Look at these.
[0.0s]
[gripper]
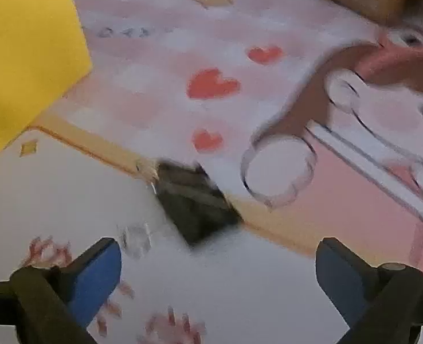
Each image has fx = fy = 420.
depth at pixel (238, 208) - 204 mm
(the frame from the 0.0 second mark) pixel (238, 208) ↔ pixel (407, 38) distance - 194 mm
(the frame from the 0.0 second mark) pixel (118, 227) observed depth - 204 mm
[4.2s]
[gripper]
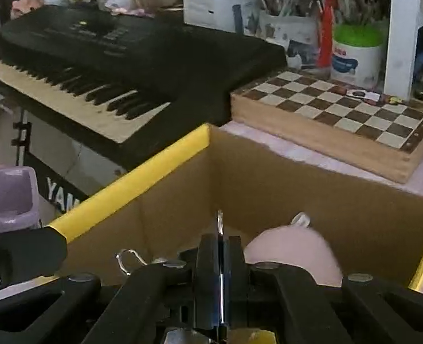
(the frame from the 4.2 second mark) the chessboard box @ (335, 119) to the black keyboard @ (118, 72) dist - 419 mm
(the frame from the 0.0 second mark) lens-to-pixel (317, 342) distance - 156 mm
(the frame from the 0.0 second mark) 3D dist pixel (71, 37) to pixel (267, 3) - 165 mm
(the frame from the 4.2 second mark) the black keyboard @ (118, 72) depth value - 769 mm
